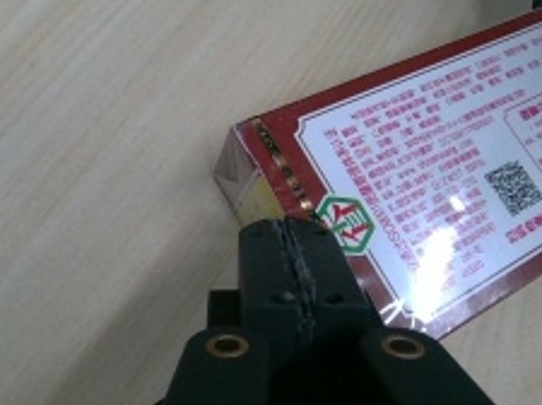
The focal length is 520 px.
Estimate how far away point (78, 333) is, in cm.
11.4
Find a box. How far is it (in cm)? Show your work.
Position in the image: (478, 155)
Endpoints: (403, 63), (535, 276)
Span in the image = √((535 - 403)² + (276 - 63)²) = 251 px
Real span ≈ 5.8 cm
Depth = focal length · real span / span in the image = 520 · 5.8 / 251 = 12.0 cm
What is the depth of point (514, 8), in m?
0.18
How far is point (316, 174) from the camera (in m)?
0.11
